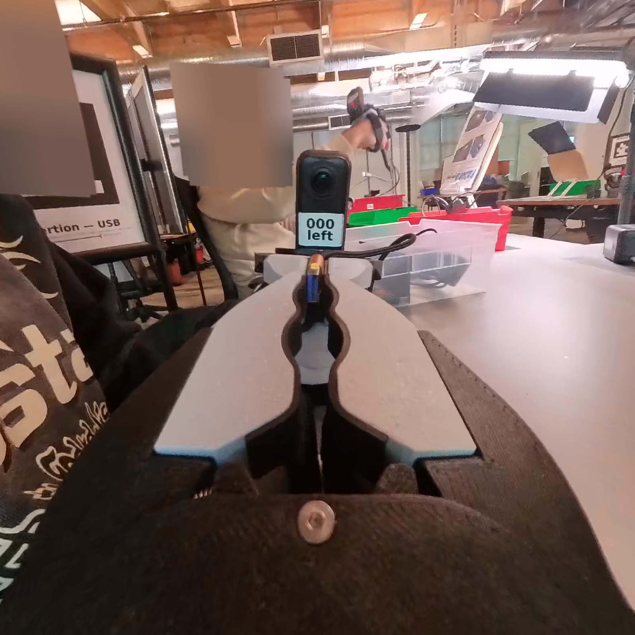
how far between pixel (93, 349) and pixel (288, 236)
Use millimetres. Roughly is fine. 827 mm
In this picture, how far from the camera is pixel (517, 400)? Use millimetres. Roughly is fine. 259 mm
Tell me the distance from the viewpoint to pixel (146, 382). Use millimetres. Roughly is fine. 79 mm
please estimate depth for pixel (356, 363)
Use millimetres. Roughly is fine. 85 mm
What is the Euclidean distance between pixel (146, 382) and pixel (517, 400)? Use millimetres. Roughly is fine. 271 mm
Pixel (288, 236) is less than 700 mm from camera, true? no
